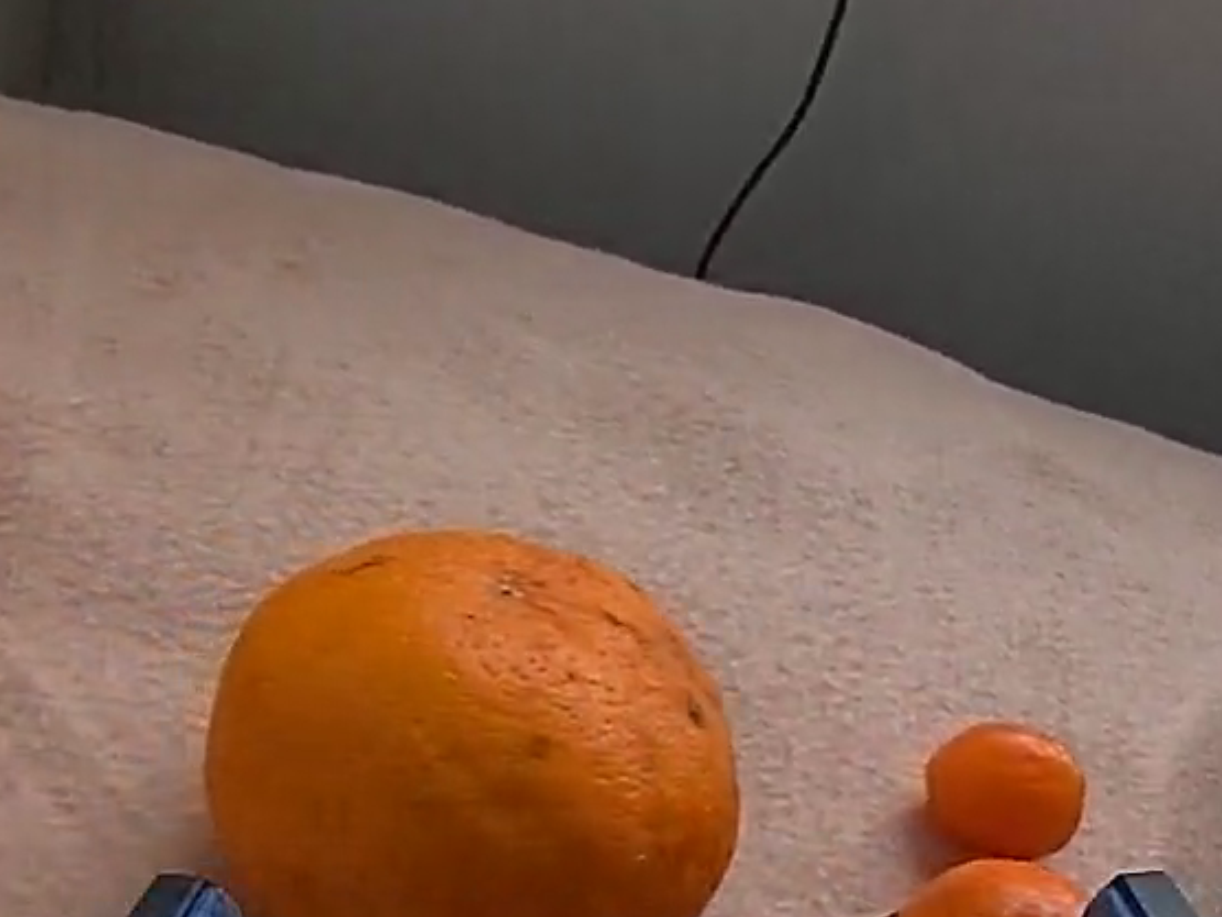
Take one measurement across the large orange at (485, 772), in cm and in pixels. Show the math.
Real span ≈ 6.9 cm
Edge pixels: (206, 749), (740, 793)
Span in pixels = √((740 − 206)² + (793 − 749)²) = 536 px
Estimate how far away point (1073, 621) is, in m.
0.289
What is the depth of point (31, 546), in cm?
21.9
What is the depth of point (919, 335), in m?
0.501
